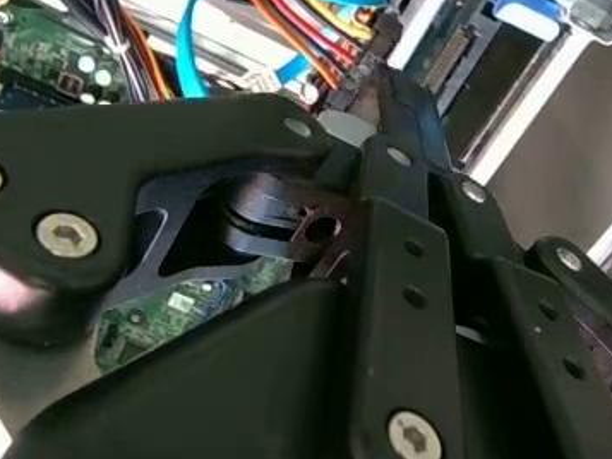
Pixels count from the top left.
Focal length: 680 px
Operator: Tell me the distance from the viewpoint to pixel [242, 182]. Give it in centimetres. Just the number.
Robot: 10.8
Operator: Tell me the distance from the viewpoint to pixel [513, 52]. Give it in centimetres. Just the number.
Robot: 18.0
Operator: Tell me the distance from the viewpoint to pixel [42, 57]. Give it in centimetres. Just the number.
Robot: 32.8
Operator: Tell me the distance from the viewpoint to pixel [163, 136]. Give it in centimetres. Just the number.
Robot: 9.5
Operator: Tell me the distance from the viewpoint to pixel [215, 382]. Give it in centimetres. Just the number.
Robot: 7.1
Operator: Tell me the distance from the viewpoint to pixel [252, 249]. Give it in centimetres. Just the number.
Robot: 11.3
